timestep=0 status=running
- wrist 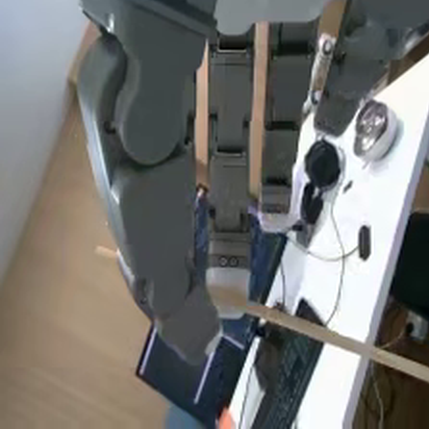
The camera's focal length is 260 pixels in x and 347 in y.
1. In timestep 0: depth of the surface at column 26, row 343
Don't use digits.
two hundred forty-three centimetres
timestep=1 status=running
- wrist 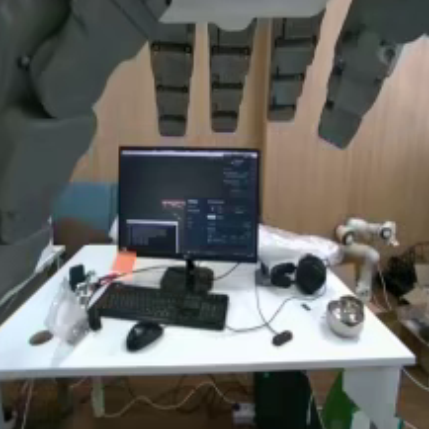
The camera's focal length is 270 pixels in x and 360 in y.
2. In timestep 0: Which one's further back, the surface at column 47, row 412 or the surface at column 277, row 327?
the surface at column 47, row 412
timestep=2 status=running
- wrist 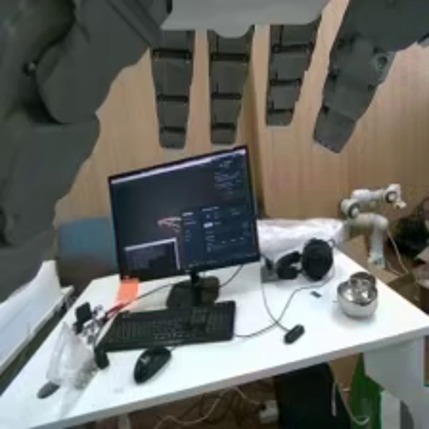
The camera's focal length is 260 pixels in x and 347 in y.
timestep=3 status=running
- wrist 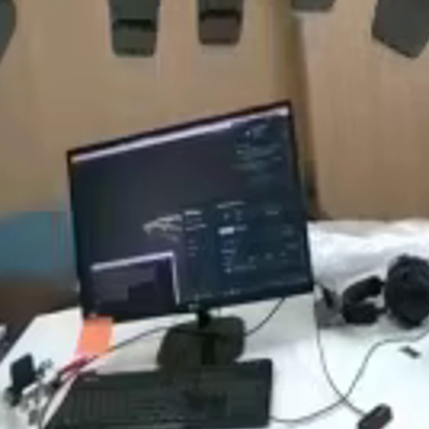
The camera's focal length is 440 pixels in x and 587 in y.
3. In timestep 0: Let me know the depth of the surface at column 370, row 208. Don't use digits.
sixty-one centimetres
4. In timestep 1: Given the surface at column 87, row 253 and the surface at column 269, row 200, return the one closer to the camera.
the surface at column 87, row 253
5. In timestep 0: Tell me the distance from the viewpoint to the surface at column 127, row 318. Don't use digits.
two hundred forty-seven centimetres
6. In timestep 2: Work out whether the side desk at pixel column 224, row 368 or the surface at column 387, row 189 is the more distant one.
the surface at column 387, row 189
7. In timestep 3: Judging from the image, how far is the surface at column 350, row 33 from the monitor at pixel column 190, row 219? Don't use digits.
one hundred sixty-seven centimetres
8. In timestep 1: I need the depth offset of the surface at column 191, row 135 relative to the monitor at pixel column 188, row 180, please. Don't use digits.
one hundred fifty-seven centimetres
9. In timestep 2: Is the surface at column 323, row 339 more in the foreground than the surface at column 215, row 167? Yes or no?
yes
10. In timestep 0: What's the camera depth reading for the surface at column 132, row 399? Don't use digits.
two hundred forty-five centimetres
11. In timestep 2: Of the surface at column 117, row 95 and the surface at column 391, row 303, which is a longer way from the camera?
the surface at column 117, row 95
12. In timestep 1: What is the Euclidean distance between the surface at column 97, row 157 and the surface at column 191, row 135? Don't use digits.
ninety-one centimetres
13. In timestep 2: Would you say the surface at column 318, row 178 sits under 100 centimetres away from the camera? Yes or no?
no
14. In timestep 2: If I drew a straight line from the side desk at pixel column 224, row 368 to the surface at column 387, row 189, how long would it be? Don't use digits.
two hundred forty-eight centimetres
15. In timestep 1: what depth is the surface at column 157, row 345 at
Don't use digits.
seventy-six centimetres
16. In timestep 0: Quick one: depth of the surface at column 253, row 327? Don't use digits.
eighty-five centimetres
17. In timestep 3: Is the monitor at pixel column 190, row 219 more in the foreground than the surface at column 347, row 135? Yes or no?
yes
